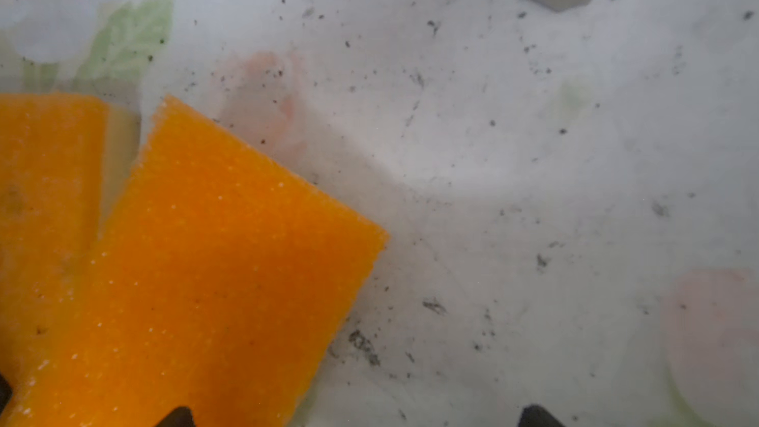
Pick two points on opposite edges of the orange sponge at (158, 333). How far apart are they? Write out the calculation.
Actual span: about 7.3 cm
Endpoints: (78, 294), (298, 401)
Span in the image = sqrt((298 - 78)^2 + (401 - 294)^2) = 245 px
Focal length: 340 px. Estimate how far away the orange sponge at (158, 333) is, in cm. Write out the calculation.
Depth = focal length * actual span / span in the image = 340 * 7.3 / 245 = 10.1 cm
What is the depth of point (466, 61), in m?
0.110
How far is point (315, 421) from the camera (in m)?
0.117
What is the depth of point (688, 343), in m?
0.096
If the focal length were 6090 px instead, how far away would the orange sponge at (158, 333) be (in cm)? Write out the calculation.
Depth = focal length * actual span / span in the image = 6090 * 7.3 / 245 = 181.5 cm
